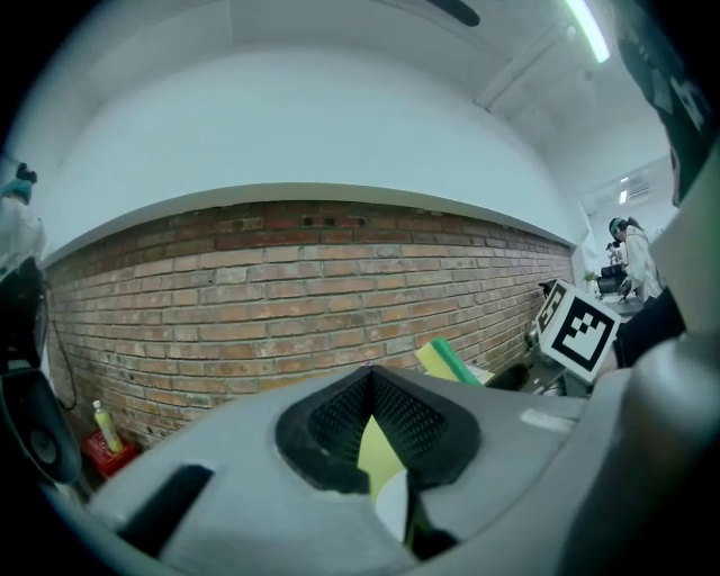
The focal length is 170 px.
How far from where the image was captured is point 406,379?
0.280 feet

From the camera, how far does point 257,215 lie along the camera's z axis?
50.6 cm

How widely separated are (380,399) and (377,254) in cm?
54.8

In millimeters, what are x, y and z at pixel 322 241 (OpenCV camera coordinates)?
(-137, -153, 559)

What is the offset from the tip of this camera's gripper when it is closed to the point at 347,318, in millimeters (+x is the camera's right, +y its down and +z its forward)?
(-59, 54, 438)

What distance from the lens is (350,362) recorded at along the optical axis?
0.531 m

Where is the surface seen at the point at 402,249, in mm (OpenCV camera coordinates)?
(153, -144, 640)

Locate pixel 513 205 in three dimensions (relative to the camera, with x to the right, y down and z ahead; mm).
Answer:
(867, -467, 730)

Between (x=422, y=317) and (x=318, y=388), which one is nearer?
(x=318, y=388)

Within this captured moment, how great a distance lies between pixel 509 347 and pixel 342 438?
44.95 inches

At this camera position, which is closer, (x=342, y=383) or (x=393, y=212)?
(x=342, y=383)

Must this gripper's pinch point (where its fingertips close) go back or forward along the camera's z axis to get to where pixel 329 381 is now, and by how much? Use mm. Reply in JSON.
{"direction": "back", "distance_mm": 22}

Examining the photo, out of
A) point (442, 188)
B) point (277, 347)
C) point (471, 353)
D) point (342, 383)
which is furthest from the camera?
point (471, 353)

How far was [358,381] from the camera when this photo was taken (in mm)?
92

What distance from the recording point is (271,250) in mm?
510

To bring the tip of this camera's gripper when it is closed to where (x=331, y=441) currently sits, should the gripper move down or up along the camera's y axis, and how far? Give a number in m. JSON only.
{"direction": "down", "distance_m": 0.023}

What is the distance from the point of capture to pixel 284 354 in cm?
47.9

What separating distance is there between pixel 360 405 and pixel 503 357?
1.081 m

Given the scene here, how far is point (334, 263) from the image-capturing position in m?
0.561

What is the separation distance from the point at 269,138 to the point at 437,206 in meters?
0.668

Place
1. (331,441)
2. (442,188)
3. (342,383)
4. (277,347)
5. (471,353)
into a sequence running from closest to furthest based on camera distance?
(331,441), (342,383), (277,347), (442,188), (471,353)

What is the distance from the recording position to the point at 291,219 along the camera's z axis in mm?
538

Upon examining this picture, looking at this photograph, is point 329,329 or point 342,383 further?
point 329,329

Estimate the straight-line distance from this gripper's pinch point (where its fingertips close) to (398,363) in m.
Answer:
0.533

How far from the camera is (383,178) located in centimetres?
49.4

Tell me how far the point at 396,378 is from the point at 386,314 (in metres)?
0.506

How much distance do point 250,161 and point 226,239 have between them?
26.1cm
